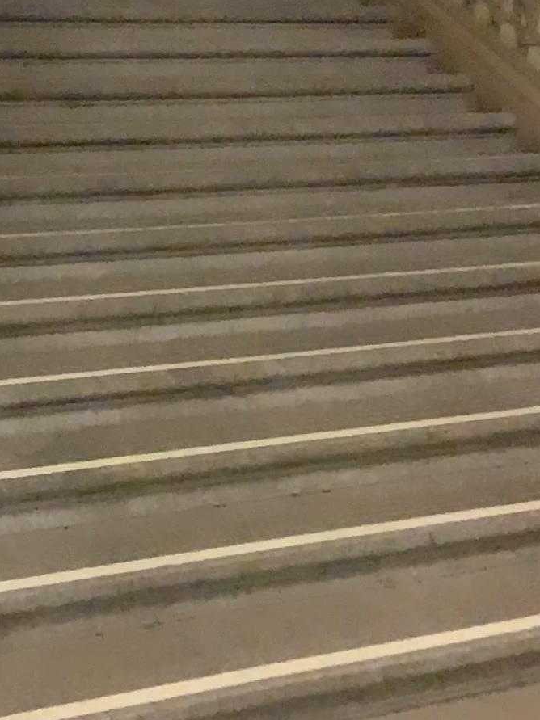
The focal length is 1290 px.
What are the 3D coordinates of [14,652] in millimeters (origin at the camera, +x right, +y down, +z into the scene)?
(-551, 633, 2747)

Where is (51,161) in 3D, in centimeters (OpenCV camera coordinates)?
(-77, -70, 448)

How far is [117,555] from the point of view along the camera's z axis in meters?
3.01

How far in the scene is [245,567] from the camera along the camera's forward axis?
307cm

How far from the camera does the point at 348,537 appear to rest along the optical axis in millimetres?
3241

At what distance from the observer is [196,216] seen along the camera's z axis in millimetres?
4400

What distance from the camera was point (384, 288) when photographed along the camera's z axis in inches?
167

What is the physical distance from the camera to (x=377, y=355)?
3921 millimetres

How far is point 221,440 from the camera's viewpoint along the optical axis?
3435mm

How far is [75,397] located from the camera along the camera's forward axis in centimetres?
348

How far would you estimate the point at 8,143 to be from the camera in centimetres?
450
